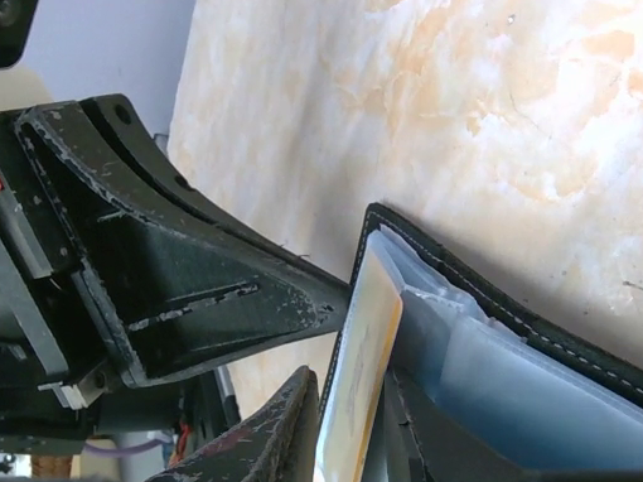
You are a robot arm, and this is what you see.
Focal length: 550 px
The card at (367,335) is the destination. Which way should the sleeves at (540,398) be pushed: left or right? Format: JSON
Answer:
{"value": "left"}
Does pushing the gripper 30 mm ahead make its fingertips overshoot the card at (367,335)? Format: JSON
Answer:
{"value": true}
